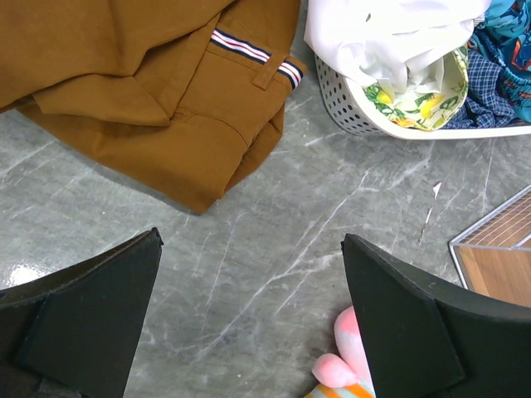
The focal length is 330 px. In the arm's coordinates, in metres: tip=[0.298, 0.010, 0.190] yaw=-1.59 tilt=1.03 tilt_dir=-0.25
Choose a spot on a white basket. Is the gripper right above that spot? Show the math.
White basket: pixel (349, 112)
Going straight down, the gripper lands at: (192, 237)
Gap right in the image ≈ 0.144 m
Gap up in the image ≈ 0.128 m
Image right, in the arm's axes = (cos(yaw), sin(yaw)) = (cos(-1.59), sin(-1.59)) = (-0.019, -1.000)
Image up, in the arm's axes = (-sin(yaw), cos(yaw)) = (1.000, -0.019)
Move = gap right × image right + gap up × image up = 0.144 × (-0.019, -1.000) + 0.128 × (1.000, -0.019) = (0.125, -0.146) m
Target = tip + move = (0.298, 0.010) + (0.125, -0.146) = (0.423, -0.136) m
Length of the move = √(0.125² + (-0.146)²) = 0.192 m
Lined up (within 0.02 m)? 0.192 ≥ 0.02, so no
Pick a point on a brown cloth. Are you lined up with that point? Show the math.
Brown cloth: pixel (168, 90)
Going straight down, the gripper lands at: (192, 237)
Gap right in the image ≈ -0.032 m
Gap up in the image ≈ 0.119 m
Image right, in the arm's axes = (cos(yaw), sin(yaw)) = (cos(-1.59), sin(-1.59)) = (-0.019, -1.000)
Image up, in the arm's axes = (-sin(yaw), cos(yaw)) = (1.000, -0.019)
Move = gap right × image right + gap up × image up = -0.032 × (-0.019, -1.000) + 0.119 × (1.000, -0.019) = (0.120, 0.030) m
Target = tip + move = (0.298, 0.010) + (0.120, 0.030) = (0.418, 0.040) m
Length of the move = √(0.120² + 0.030²) = 0.124 m
Lined up (within 0.02 m)? 0.124 ≥ 0.02, so no
